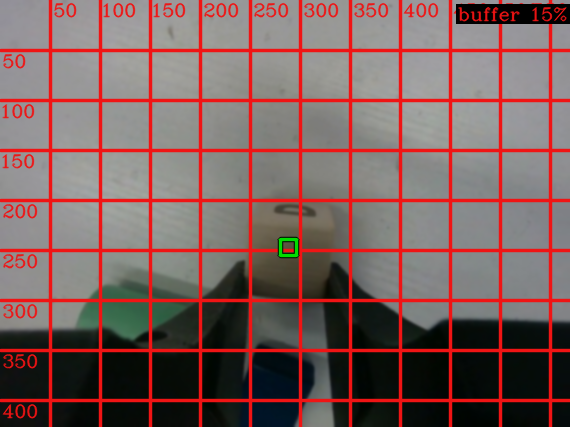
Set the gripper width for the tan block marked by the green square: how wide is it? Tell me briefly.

The true width of the tan block marked by the green square is 30 mm.

